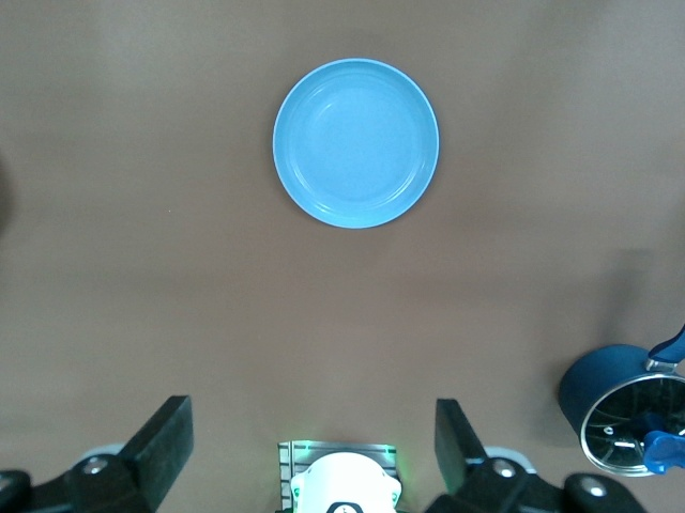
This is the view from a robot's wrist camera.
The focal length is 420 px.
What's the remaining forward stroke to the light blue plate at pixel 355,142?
Approximately 0.370 metres.
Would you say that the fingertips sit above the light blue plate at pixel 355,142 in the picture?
No.
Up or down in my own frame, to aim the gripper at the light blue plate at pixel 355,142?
Move up.
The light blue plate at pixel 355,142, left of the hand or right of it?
Looks like right.
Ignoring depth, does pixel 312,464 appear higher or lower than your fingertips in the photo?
In the photo, pixel 312,464 appears lower than the fingertips.
